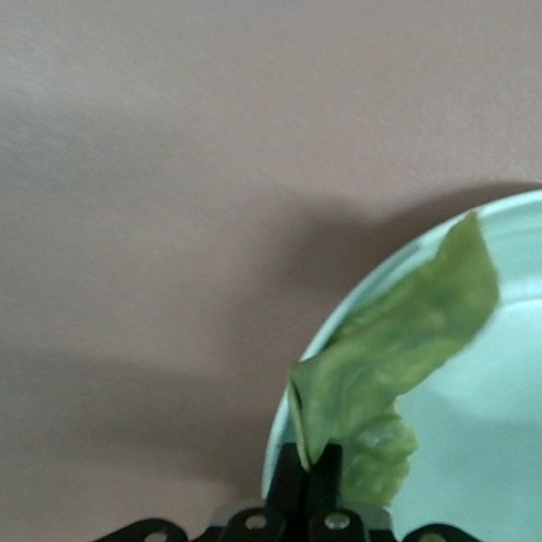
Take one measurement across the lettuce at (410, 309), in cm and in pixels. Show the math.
Real size ≈ 7.1 cm
Edges: (338, 445), (459, 221)
Size in the image = √((459 − 338)² + (445 − 221)²) = 255 px
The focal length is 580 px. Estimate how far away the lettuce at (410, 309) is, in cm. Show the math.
Depth = focal length × real size / size in the image = 580 × 7.1 / 255 = 16.1 cm
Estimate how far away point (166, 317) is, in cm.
18.3
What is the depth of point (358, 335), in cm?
15.9
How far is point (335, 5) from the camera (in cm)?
17.5
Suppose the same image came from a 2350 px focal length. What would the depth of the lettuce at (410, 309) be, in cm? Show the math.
Depth = focal length × real size / size in the image = 2350 × 7.1 / 255 = 65.4 cm
